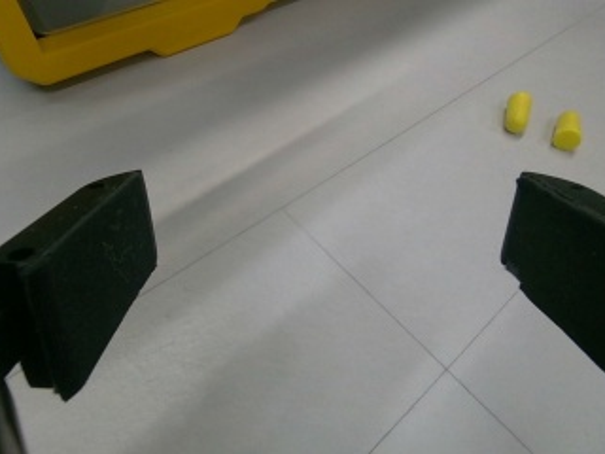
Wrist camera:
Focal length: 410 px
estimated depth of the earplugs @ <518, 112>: 22.1 cm.
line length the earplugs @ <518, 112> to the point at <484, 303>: 11.8 cm.
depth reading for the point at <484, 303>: 16.2 cm.
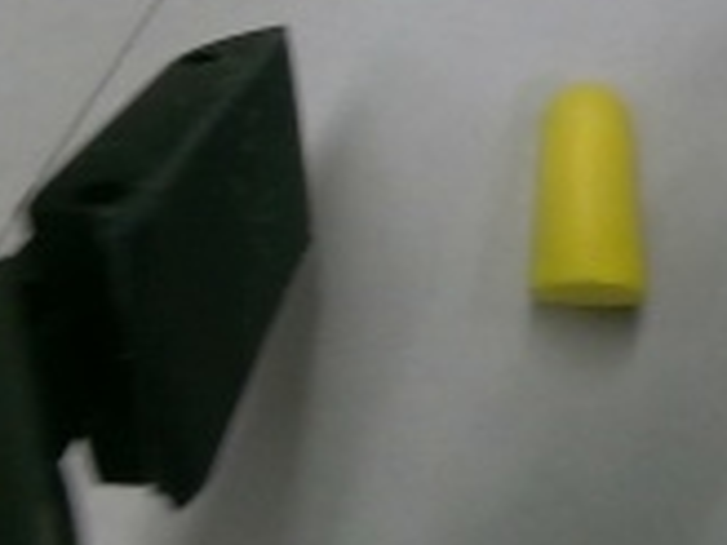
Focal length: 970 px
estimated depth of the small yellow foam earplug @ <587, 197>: 10.0 cm.
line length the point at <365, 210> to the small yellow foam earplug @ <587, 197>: 2.7 cm.
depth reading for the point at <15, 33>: 12.1 cm.
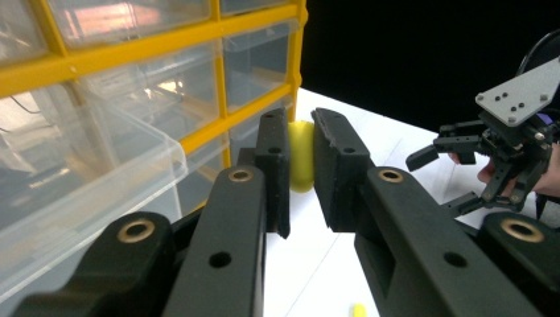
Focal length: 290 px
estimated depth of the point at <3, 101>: 15.2 cm.
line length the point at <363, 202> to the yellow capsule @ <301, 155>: 3.2 cm.
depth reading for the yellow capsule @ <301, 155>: 10.6 cm.
